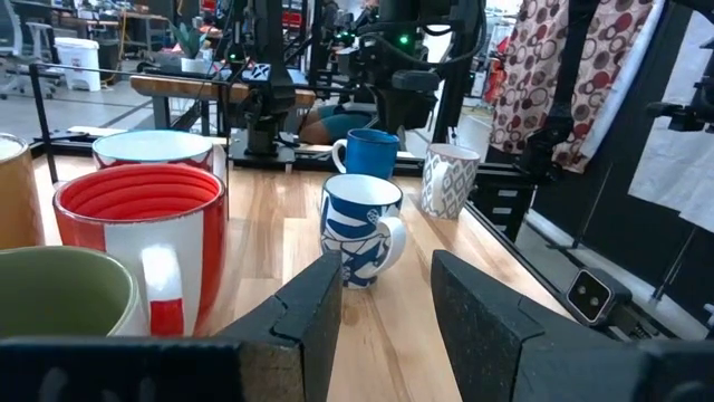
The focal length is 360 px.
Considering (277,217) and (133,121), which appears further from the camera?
(133,121)

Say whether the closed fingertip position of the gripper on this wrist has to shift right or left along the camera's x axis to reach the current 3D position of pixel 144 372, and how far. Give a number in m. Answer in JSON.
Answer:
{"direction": "left", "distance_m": 0.031}

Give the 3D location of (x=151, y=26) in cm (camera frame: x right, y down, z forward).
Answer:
(-288.8, -246.6, 496.2)

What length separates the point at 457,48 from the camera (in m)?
0.660

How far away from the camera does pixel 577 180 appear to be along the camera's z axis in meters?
2.318

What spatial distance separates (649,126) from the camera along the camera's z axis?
185.0 centimetres

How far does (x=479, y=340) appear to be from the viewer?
75 mm

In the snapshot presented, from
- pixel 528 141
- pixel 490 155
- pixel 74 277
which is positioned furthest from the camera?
pixel 490 155

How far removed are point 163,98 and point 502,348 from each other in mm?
1837

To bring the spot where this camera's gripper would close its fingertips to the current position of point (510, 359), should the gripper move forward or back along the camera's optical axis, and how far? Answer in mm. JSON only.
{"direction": "back", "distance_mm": 46}

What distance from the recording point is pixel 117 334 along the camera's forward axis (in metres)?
0.134

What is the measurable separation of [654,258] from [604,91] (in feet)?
3.087

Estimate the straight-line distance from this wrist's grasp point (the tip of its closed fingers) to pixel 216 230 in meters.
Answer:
0.145

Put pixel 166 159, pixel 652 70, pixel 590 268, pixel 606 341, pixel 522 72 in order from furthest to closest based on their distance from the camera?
1. pixel 522 72
2. pixel 652 70
3. pixel 590 268
4. pixel 166 159
5. pixel 606 341

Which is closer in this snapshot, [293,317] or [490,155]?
[293,317]

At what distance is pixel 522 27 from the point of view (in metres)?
2.503

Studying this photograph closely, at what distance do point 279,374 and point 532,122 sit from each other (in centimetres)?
275.9

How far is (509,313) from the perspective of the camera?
67 millimetres

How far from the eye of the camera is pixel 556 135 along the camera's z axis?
2.464 feet

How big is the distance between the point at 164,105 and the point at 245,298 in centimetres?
155.1

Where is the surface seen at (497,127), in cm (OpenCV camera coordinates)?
(106.7, -59.0, 279.3)

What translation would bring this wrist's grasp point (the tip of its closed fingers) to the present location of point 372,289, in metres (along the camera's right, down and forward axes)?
(0.004, 0.075, 0.287)

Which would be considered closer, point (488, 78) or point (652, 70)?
point (652, 70)

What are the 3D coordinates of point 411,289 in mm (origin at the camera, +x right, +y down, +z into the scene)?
(58, 96, 405)

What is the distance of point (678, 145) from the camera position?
1.714 metres

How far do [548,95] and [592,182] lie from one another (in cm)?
62.6

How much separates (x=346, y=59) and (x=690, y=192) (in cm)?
197.6
